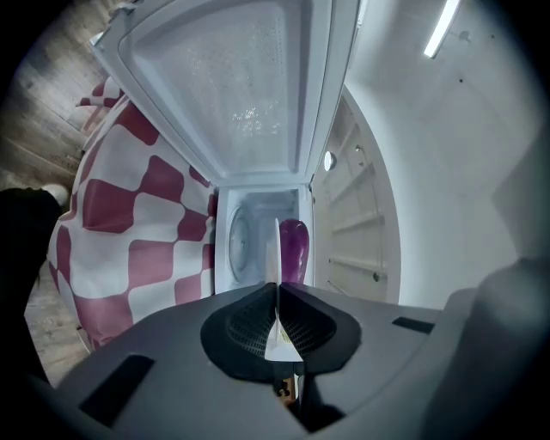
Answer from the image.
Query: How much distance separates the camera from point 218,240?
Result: Point 218,240 sits about 303 mm away.
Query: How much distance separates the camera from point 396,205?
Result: Point 396,205 sits about 1087 mm away.
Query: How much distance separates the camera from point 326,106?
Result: Point 326,106 sits about 118 mm away.
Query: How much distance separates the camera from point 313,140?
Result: Point 313,140 sits about 174 mm away.
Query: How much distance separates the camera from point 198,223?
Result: Point 198,223 sits about 264 mm away.
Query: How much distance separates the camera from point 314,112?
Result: Point 314,112 sits about 128 mm away.
